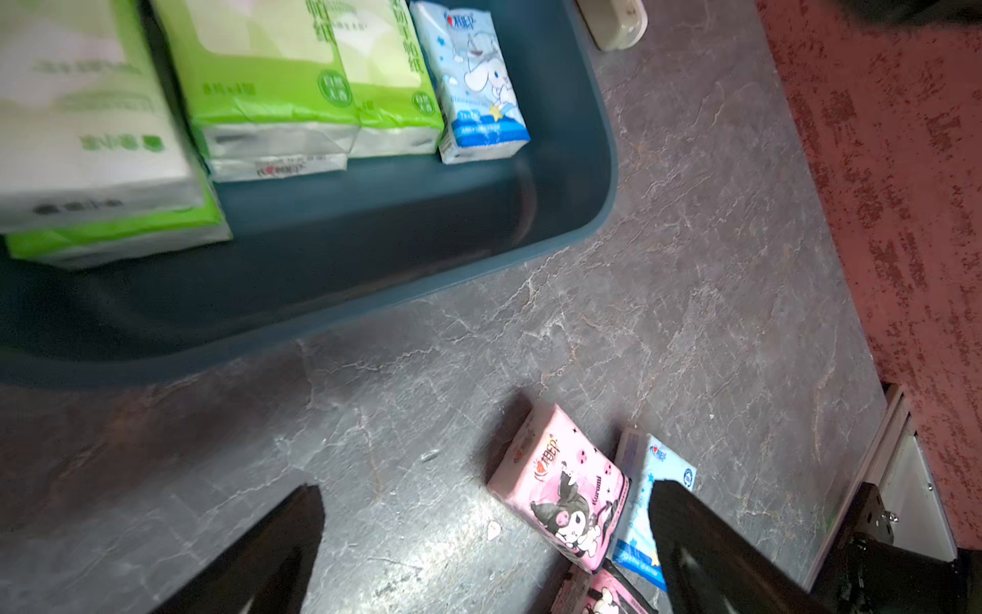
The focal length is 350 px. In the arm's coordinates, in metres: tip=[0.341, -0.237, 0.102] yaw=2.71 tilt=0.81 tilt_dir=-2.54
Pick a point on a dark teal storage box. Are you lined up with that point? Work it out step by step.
Dark teal storage box: pixel (353, 241)
Spot straight below the gripper: (402, 446)
Error right in the picture ≈ -0.031 m
Error up in the picture ≈ 0.095 m
Picture right, in the arm's axes = (cos(yaw), sin(yaw)) = (cos(2.71), sin(2.71)) = (-0.908, 0.418)
Picture up, in the arm's axes = (-sin(yaw), cos(yaw)) = (-0.418, -0.908)
Move = error right × picture right + error up × picture up = -0.031 × (-0.908, 0.418) + 0.095 × (-0.418, -0.908) = (-0.012, -0.099) m
Goal = tip + move = (0.341, -0.237) + (-0.012, -0.099) = (0.329, -0.336) m
Distance to move = √((-0.012)² + (-0.099)²) = 0.100 m
Lined up (within 0.02 m)? 0.100 ≥ 0.02, so no
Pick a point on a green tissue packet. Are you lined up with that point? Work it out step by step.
Green tissue packet: pixel (253, 52)
Spot straight below the gripper: (402, 446)
Error right in the picture ≈ -0.071 m
Error up in the picture ≈ 0.128 m
Picture right, in the arm's axes = (cos(yaw), sin(yaw)) = (cos(2.71), sin(2.71)) = (-0.908, 0.418)
Picture up, in the arm's axes = (-sin(yaw), cos(yaw)) = (-0.418, -0.908)
Move = error right × picture right + error up × picture up = -0.071 × (-0.908, 0.418) + 0.128 × (-0.418, -0.908) = (0.011, -0.146) m
Goal = tip + move = (0.341, -0.237) + (0.011, -0.146) = (0.352, -0.383) m
Distance to move = √(0.011² + (-0.146)²) = 0.146 m
Lined up (within 0.02 m)? 0.146 ≥ 0.02, so no
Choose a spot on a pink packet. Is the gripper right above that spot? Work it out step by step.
Pink packet: pixel (560, 484)
Spot straight below the gripper: (402, 446)
Error right in the picture ≈ 0.077 m
Error up in the picture ≈ -0.019 m
Picture right, in the arm's axes = (cos(yaw), sin(yaw)) = (cos(2.71), sin(2.71)) = (-0.908, 0.418)
Picture up, in the arm's axes = (-sin(yaw), cos(yaw)) = (-0.418, -0.908)
Move = error right × picture right + error up × picture up = 0.077 × (-0.908, 0.418) + (-0.019) × (-0.418, -0.908) = (-0.062, 0.049) m
Goal = tip + move = (0.341, -0.237) + (-0.062, 0.049) = (0.279, -0.188) m
Distance to move = √((-0.062)² + 0.049²) = 0.079 m
Lined up (within 0.02 m)? 0.079 ≥ 0.02, so no
